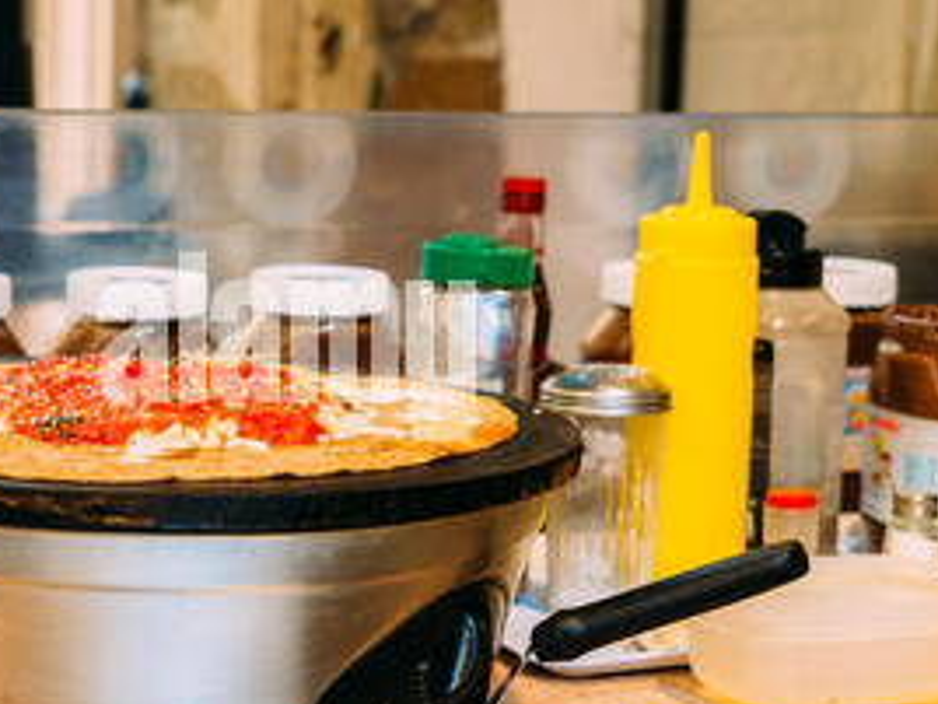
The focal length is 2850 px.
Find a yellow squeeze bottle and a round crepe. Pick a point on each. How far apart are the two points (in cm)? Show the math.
Yellow squeeze bottle: at (698, 366), depth ≈ 146.8 cm
Round crepe: at (166, 453), depth ≈ 125.4 cm
Gap in the image plane ≈ 26.8 cm
Depth gap = 146.8 - 125.4 = 21.4 cm
Total distance = √(gap in the image plane² + depth gap²) = √(26.8² + 21.4²) = 34.3 cm
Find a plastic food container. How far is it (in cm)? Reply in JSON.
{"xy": [845, 642], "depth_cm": 136.9}
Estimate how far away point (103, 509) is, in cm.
117.3
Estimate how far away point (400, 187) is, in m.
1.818
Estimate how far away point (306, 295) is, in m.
1.554
